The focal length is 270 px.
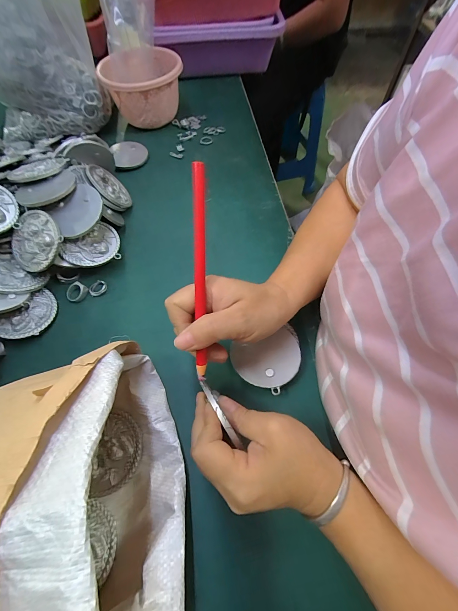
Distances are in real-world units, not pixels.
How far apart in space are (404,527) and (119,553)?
21.7 centimetres

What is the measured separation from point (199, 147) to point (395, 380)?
19.80 inches

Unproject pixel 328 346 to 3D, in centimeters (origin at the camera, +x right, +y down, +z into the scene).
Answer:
(10.0, 4.1, 27.4)

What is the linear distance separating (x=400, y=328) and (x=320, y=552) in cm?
19.8

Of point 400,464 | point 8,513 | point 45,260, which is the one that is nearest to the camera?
point 8,513

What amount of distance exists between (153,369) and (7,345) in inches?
7.20

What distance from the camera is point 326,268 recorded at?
277 millimetres

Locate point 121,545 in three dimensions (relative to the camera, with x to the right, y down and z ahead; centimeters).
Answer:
(-9.0, 20.1, 22.9)

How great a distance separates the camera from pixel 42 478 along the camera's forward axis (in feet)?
0.44

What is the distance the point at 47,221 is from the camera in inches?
13.18

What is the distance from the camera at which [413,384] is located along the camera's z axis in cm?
17.8

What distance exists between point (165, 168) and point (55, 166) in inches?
7.22

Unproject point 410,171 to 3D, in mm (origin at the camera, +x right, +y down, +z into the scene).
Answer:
(117, -86, 177)

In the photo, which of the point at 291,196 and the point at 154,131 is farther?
the point at 291,196

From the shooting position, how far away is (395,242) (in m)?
0.20

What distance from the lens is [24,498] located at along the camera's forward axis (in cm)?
12.8

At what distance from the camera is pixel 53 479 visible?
13.3 centimetres

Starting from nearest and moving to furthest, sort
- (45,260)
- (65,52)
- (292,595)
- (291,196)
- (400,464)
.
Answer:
(400,464) < (292,595) < (45,260) < (65,52) < (291,196)

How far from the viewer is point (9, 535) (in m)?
0.12

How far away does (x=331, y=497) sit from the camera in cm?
19.0

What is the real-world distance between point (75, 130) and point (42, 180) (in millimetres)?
216

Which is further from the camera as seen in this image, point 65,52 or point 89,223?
point 65,52

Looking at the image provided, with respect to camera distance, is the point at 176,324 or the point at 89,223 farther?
the point at 89,223
